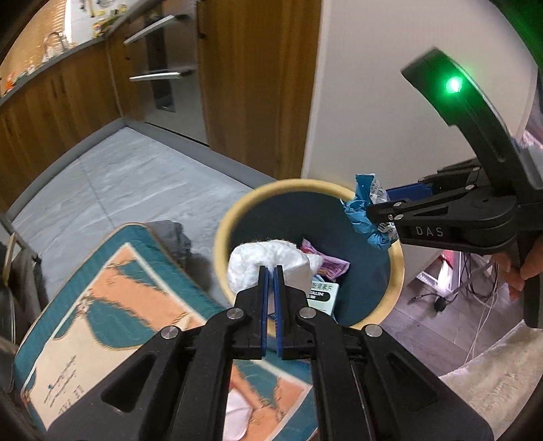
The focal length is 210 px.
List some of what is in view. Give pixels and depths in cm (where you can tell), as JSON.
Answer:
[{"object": "crumpled white paper tissue", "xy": [268, 260], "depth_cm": 13.1}, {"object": "crumpled blue-and-silver plastic mail bag", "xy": [357, 217], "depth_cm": 19.8}, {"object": "purple wrapper", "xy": [326, 265]}, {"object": "small white-and-green carton", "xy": [322, 293], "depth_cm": 36.4}]

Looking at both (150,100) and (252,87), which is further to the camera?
(150,100)

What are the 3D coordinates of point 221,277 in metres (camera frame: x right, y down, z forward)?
(-0.054, 0.063, 0.231)

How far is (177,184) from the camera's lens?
746 millimetres

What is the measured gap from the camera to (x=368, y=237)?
199 mm

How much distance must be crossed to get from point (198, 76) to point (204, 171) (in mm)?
383

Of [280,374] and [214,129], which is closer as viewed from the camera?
[280,374]

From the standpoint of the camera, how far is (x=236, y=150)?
0.64 metres

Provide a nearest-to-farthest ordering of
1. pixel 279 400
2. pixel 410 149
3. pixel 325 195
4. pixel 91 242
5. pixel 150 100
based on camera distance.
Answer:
pixel 279 400
pixel 410 149
pixel 325 195
pixel 91 242
pixel 150 100

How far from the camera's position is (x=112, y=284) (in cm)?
23.9

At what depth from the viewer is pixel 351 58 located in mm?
197

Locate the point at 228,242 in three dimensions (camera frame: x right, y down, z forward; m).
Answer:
(-0.054, 0.025, 0.271)

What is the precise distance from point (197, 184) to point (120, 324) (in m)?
0.61

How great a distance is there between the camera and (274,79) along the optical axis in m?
0.40

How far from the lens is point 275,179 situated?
0.61 meters

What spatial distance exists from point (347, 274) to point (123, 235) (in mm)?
433

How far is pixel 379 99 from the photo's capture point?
21.6cm

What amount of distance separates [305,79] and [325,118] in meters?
0.15
